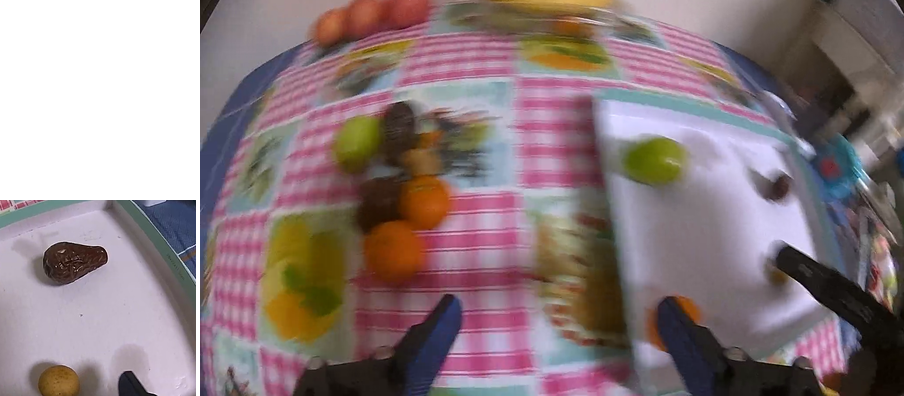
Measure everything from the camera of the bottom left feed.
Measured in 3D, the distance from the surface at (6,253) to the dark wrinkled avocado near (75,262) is 86 mm.
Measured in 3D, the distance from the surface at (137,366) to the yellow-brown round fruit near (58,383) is 61 mm.
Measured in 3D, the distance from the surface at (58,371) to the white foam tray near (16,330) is 55 mm.
